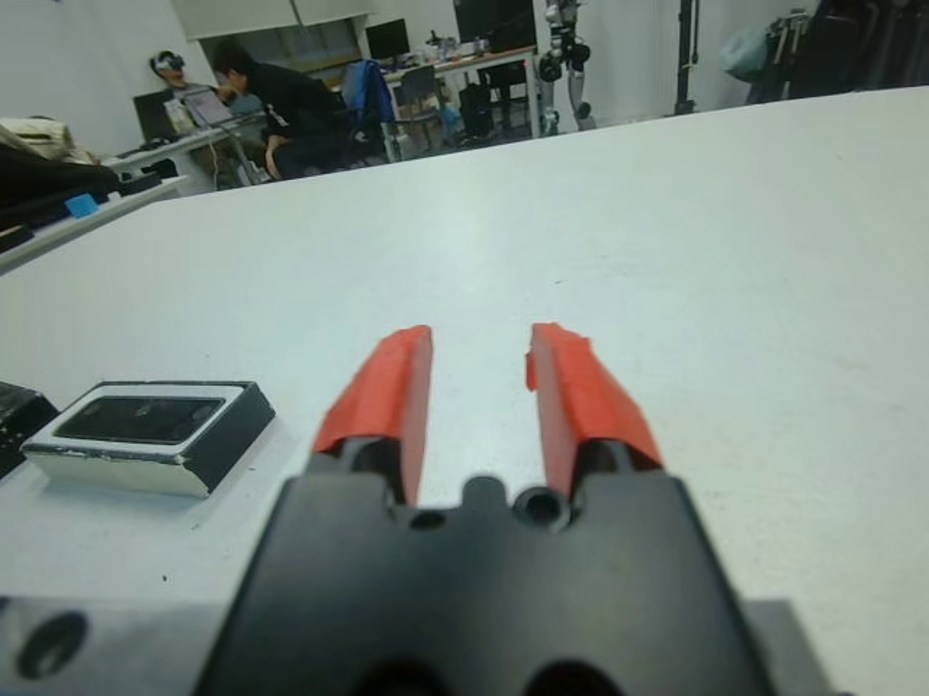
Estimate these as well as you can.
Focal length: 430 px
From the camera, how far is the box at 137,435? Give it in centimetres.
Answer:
18.4 centimetres
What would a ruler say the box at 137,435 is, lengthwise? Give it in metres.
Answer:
0.108 metres
